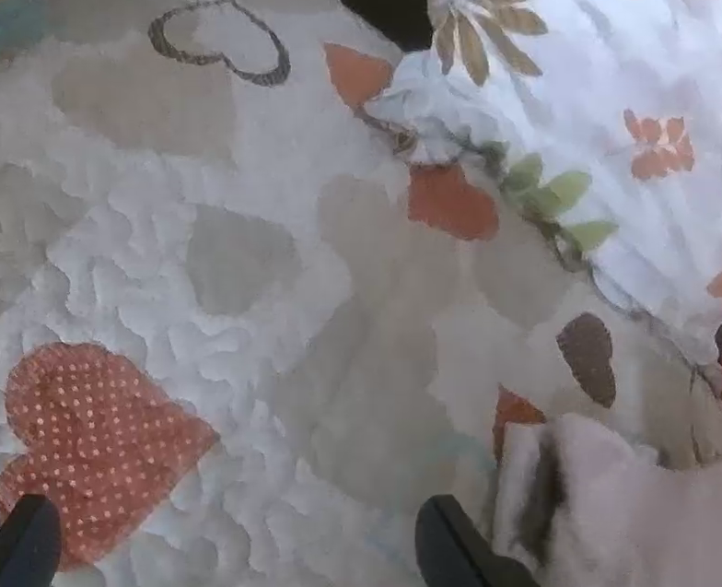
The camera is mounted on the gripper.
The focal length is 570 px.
(1) Is the spot at <357, 75> set back farther from the camera than the spot at <57, 480>?
Options: No | Yes
Solution: Yes
(2) What is the direct line distance between the spot at <93, 170> and the spot at <357, 75>?
Options: 14.8 centimeters | 26.0 centimeters | 8.4 centimeters
Solution: 26.0 centimeters
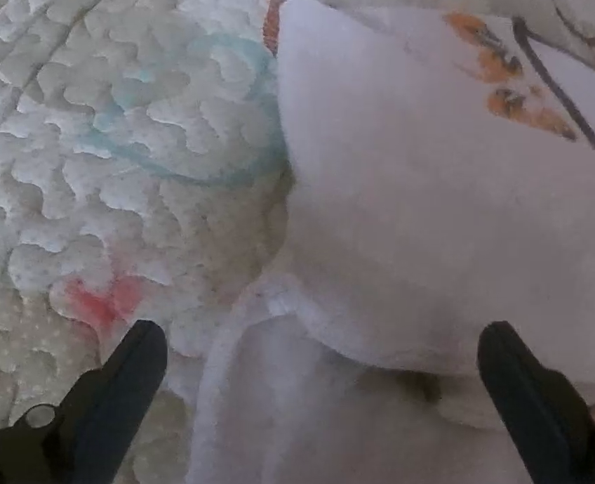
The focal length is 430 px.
(3) Is the spot at <165, 53> set back farther from the camera than the spot at <115, 304>?
Options: Yes | No
Solution: Yes
(4) What is the direct line distance between the spot at <111, 274> and the spot at <165, 53>?
Options: 12.0 centimeters | 8.2 centimeters
Solution: 12.0 centimeters
